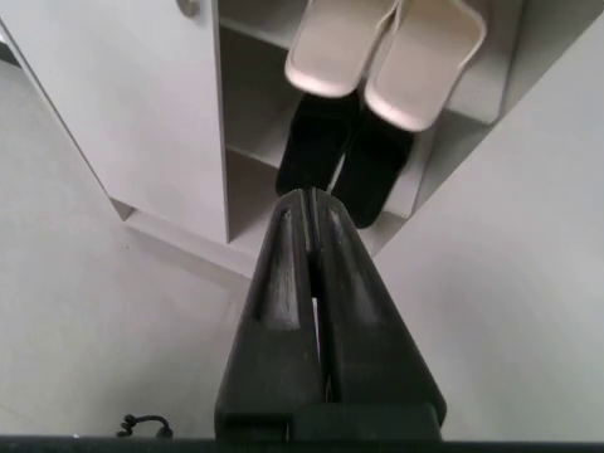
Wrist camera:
[request] Which is more close to camera, the surface at (240, 20) or the black slippers at pixel (344, 144)? Answer in a sentence.
[reply] In the comparison between the surface at (240, 20) and the black slippers at pixel (344, 144), the closer to the camera is the surface at (240, 20).
[request] The surface at (325, 127) or the surface at (0, 115): which one is nearer the camera? Answer in a sentence.
[reply] Of the surface at (0, 115) and the surface at (325, 127), the one nearer the lens is the surface at (325, 127).
[request] Depth to the surface at (19, 147), please. No need to be exact. Answer in a sentence.
[reply] Relative to the camera, the surface at (19, 147) sits at a depth of 1010 millimeters.
[request] In this picture, how far from the camera is the surface at (217, 327)? No need to be exact. Answer in a sentence.
[reply] The camera is separated from the surface at (217, 327) by 890 millimeters.
[request] Kindly provide the distance between the black slippers at pixel (344, 144) and the surface at (240, 20). No need to be exact. Answer in a sentence.
[reply] The vector from the black slippers at pixel (344, 144) to the surface at (240, 20) has a length of 249 millimeters.
[request] Estimate the camera's range to the surface at (64, 161). No need to be exact. Answer in a sentence.
[reply] The surface at (64, 161) appears at a camera distance of 1006 millimeters.
[request] Can you tell how far the surface at (16, 243) is from the camera? No need to be exact. Answer in a sentence.
[reply] The depth of the surface at (16, 243) is 909 millimeters.
